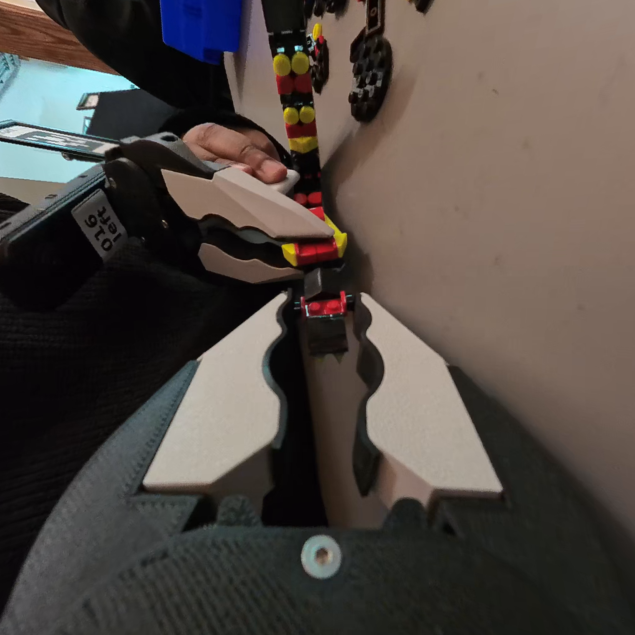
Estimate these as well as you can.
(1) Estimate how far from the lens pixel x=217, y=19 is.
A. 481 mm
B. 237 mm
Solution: A. 481 mm
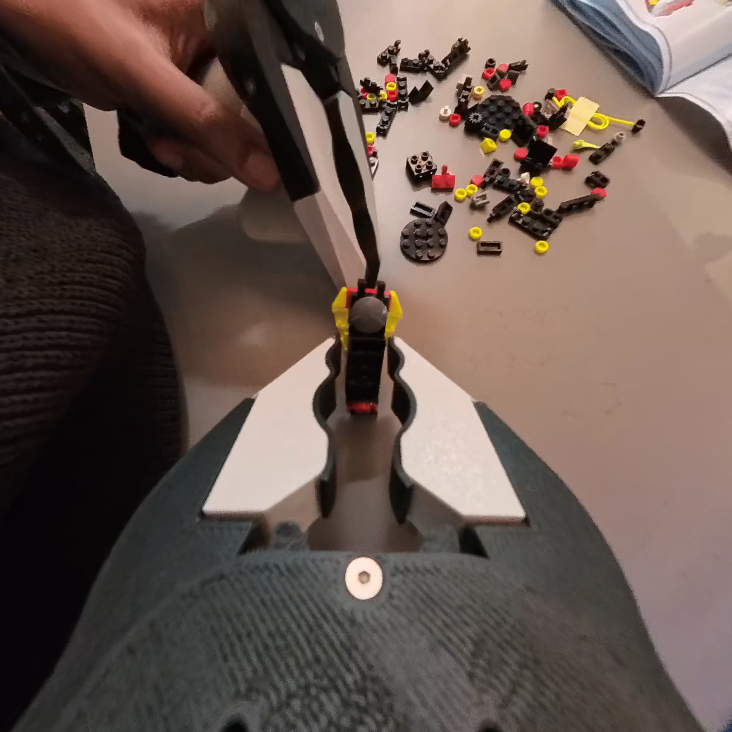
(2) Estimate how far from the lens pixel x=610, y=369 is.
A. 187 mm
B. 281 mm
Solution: A. 187 mm
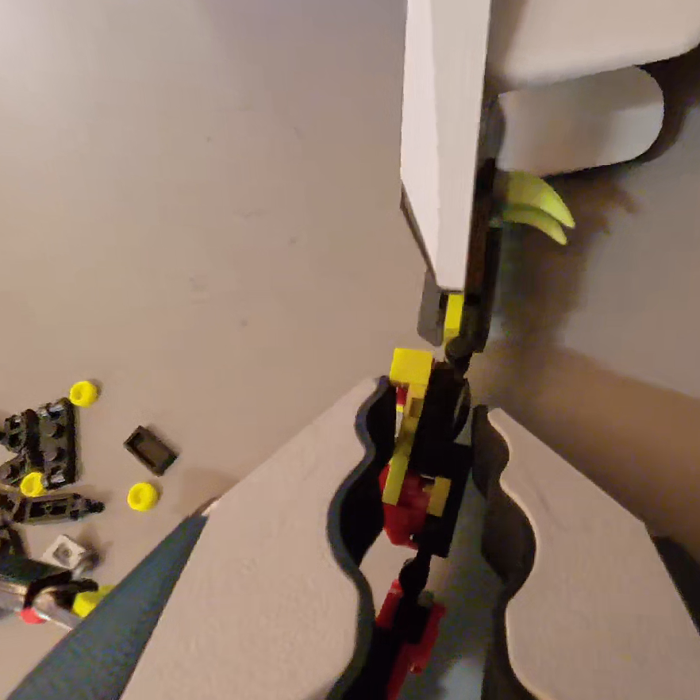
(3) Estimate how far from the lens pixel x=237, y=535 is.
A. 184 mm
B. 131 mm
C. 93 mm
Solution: C. 93 mm
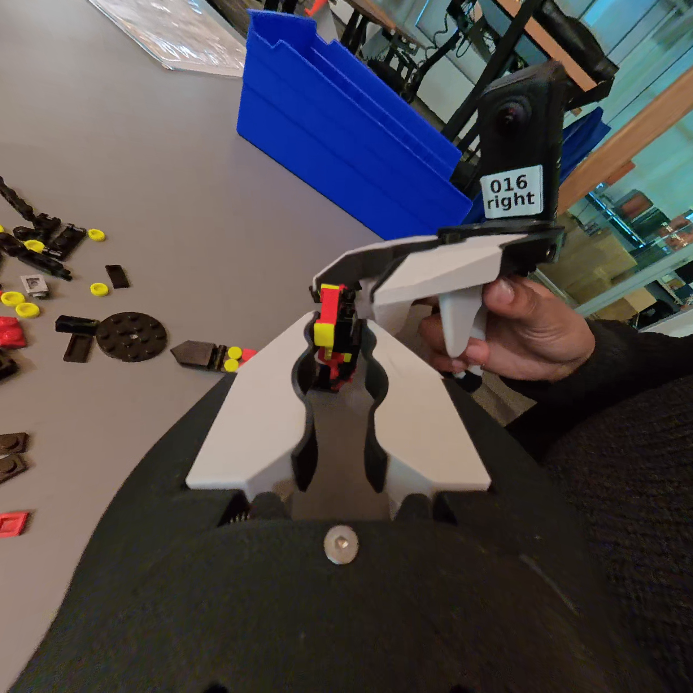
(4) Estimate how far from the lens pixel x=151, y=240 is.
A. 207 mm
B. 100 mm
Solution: A. 207 mm
